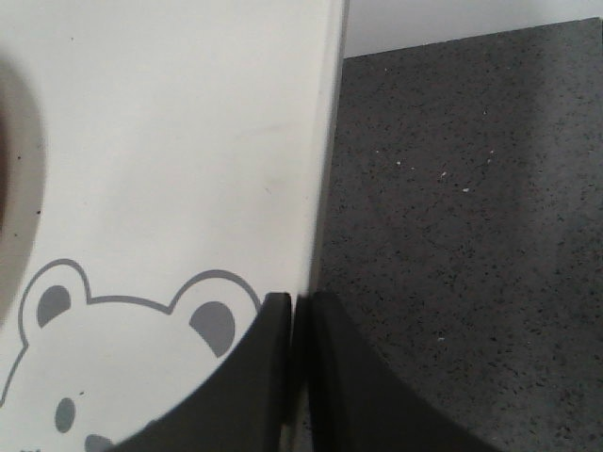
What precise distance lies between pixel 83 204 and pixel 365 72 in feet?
1.003

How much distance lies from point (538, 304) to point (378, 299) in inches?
3.37

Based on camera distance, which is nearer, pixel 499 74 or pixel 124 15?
pixel 124 15

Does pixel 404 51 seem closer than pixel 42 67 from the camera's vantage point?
No

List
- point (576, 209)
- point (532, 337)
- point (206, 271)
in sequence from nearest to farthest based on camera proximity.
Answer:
point (206, 271)
point (532, 337)
point (576, 209)

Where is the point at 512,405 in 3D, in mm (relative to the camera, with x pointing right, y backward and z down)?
(99, -223, 93)

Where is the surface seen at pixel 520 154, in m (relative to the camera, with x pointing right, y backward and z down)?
(0.140, -0.304, -0.035)

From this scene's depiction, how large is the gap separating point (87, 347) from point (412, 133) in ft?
0.879

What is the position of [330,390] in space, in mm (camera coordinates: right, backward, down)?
(4, -75, 29)

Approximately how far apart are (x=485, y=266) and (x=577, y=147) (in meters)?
0.098

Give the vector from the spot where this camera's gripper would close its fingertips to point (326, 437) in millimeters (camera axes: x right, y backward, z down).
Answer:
(4, 45, 7)

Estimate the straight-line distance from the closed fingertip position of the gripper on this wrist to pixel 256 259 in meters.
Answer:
0.039

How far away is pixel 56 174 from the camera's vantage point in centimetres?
18.5

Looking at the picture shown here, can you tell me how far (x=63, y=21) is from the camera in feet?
0.646

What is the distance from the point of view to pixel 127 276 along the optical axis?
0.552 ft

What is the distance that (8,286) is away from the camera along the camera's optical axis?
7.24 inches

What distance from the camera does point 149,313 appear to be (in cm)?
16.2

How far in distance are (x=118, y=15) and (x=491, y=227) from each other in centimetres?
22.7

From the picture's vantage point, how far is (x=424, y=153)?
336mm

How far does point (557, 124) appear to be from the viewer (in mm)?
306

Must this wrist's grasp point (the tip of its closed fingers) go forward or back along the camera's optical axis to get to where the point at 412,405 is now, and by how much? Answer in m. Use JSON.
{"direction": "back", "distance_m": 0.051}

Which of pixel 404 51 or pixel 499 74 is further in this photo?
pixel 404 51

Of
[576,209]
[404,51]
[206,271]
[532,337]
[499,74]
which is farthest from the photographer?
[404,51]

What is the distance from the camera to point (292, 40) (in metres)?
0.162

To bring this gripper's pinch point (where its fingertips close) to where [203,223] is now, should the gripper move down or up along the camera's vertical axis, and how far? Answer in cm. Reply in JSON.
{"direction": "up", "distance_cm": 2.5}

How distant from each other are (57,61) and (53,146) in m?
0.037

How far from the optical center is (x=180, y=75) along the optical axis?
174 millimetres
